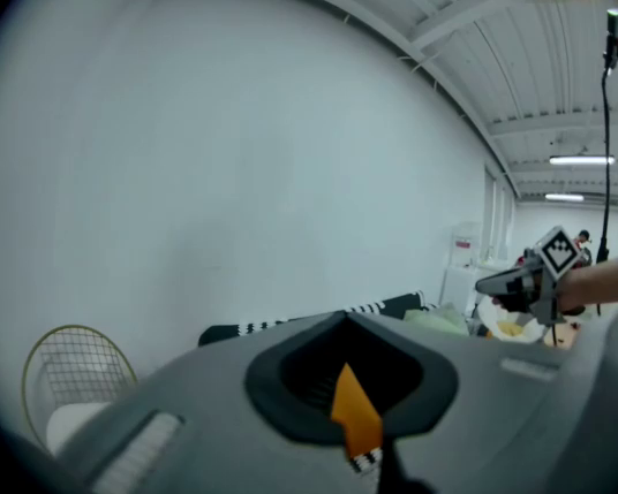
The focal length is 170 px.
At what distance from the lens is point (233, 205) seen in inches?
34.60

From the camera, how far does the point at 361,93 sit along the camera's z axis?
0.984 m

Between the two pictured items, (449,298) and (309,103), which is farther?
(449,298)

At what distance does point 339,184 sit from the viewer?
1.071 metres

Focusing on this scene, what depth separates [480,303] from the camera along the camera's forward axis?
174.1 centimetres

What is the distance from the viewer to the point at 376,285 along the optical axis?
52.87 inches

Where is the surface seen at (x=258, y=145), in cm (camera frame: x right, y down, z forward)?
(-28.9, -54.4, 85.5)

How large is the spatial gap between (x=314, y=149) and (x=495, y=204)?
439.1 cm

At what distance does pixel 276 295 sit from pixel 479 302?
10.004 ft

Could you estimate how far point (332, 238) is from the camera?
1.126 m

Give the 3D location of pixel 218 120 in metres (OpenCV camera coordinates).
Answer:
(-0.499, -0.641, 0.742)

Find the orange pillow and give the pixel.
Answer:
(354, 402)

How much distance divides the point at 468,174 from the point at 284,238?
268.7cm

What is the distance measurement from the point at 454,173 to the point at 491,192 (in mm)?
2165

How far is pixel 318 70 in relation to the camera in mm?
845

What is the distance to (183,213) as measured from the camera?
2.582 ft

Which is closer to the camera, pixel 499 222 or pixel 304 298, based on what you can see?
pixel 304 298
